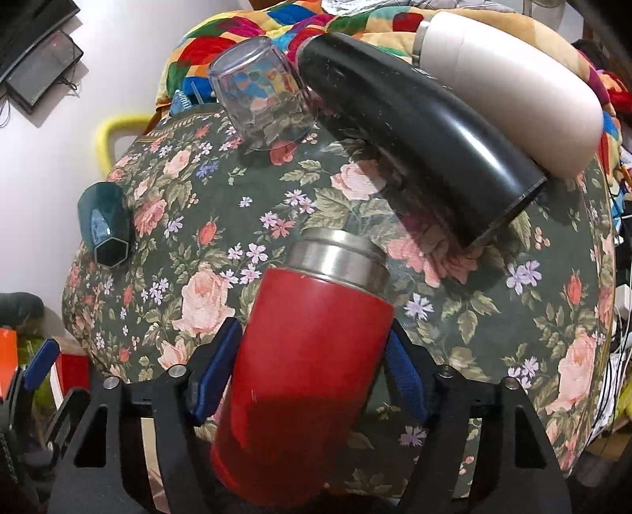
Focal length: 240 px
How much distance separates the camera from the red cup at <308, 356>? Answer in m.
The distance from the camera to the red cup at <308, 356> is 0.079 metres.
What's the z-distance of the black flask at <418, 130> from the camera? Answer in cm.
The camera is separated from the black flask at <418, 130> by 9.5 centimetres.
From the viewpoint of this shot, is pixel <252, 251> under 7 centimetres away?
no
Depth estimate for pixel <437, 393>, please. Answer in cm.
Pixel <437, 393> sits 6.3 centimetres from the camera.
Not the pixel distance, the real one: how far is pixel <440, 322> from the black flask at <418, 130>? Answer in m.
The direct distance between pixel <440, 322> and the black flask at <418, 130> works out to 0.099 metres.
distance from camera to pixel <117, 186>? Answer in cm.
The distance between the lens and pixel <117, 186> is 22.4 centimetres.
